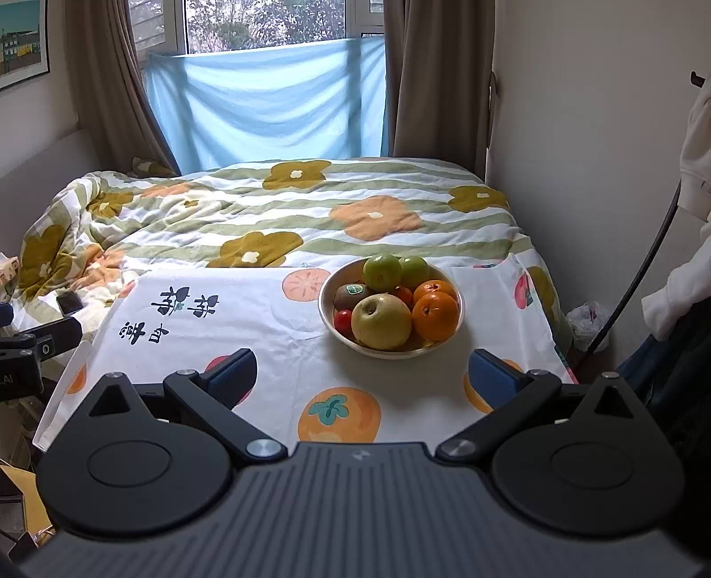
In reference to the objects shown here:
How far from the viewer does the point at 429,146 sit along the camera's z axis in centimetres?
151.5

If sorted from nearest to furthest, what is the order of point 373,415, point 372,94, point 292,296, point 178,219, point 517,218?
point 373,415
point 292,296
point 178,219
point 517,218
point 372,94

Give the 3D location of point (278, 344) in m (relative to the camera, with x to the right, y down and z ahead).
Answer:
(-0.106, 0.094, 0.420)

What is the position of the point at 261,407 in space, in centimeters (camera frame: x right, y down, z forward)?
(-11.2, 15.4, 34.5)

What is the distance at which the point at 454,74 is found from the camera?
1.289m

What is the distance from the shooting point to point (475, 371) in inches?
4.73

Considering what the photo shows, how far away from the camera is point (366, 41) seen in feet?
4.339

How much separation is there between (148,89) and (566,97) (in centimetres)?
192.0

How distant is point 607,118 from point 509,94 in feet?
1.979

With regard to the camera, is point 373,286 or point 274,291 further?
point 274,291

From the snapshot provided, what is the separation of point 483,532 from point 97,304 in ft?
3.392

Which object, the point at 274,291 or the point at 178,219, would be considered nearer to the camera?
the point at 274,291

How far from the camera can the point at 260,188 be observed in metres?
1.231

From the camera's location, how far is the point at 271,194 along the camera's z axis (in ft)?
3.905

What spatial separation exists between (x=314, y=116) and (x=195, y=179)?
26.77 inches

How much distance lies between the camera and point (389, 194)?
1.145 m

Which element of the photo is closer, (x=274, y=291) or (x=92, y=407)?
(x=92, y=407)

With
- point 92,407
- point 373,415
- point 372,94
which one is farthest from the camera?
point 372,94

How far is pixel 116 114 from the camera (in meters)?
1.273

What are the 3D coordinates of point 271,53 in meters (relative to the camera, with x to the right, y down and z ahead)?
(-0.430, -1.074, 1.324)

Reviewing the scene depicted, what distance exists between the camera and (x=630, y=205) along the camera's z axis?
0.624m

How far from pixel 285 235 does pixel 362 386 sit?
65.9 cm

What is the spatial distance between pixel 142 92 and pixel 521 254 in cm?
184.2
